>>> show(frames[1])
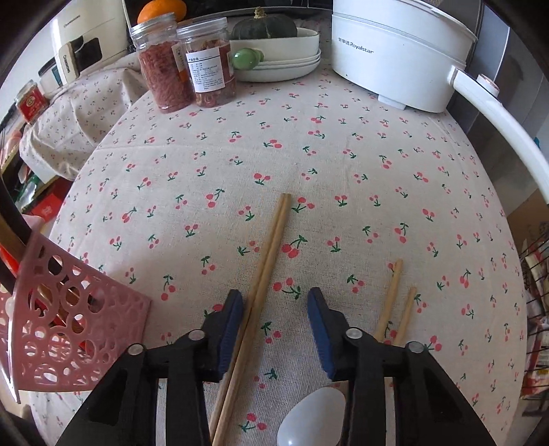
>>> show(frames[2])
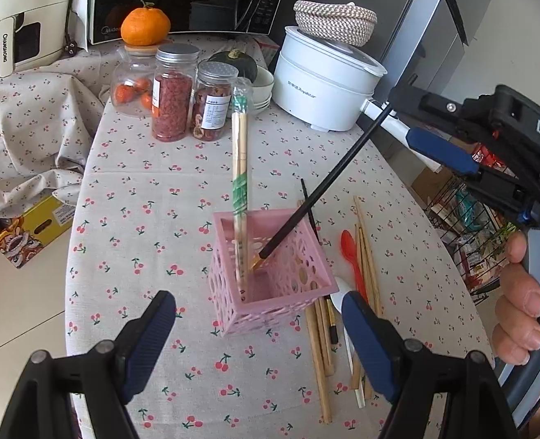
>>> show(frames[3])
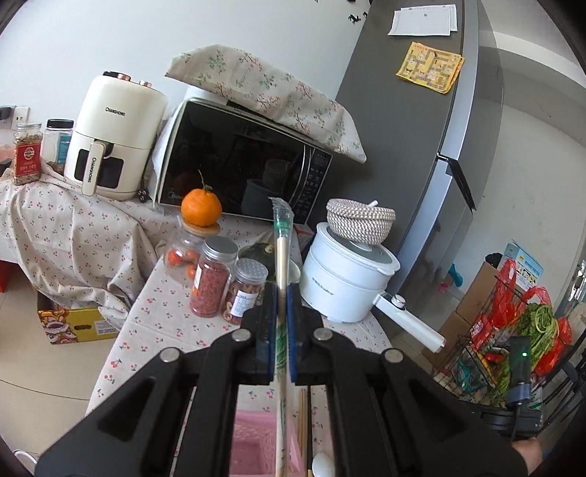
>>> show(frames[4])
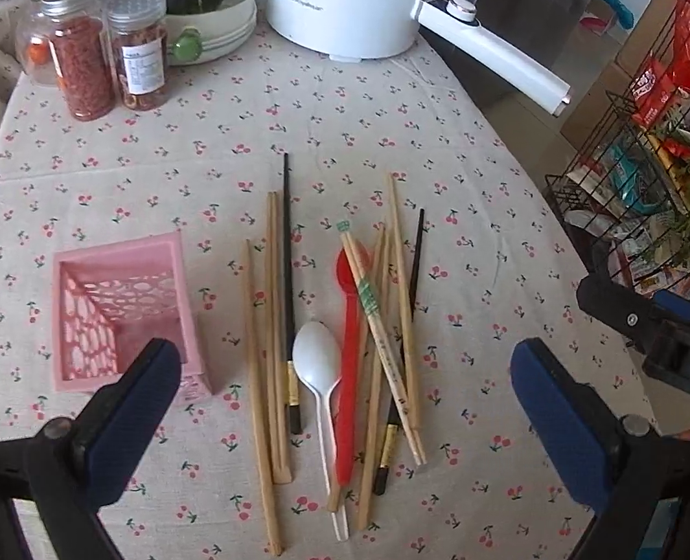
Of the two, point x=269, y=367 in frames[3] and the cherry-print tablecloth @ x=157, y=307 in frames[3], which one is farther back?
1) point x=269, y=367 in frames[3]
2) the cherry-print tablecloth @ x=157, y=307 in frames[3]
2
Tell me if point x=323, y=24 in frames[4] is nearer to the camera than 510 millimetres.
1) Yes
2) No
1
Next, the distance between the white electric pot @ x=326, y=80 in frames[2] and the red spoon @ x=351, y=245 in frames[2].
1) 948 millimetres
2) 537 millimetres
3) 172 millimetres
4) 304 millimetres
4
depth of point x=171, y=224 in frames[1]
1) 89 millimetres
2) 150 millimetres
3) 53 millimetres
2
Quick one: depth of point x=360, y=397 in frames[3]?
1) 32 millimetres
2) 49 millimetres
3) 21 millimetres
2
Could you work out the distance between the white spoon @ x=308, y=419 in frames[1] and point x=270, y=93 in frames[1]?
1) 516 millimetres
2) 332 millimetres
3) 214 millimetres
2
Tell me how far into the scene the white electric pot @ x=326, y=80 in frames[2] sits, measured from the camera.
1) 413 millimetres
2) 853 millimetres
1
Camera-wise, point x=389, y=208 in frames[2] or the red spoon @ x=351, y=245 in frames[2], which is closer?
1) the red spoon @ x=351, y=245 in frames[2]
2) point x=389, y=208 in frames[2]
1
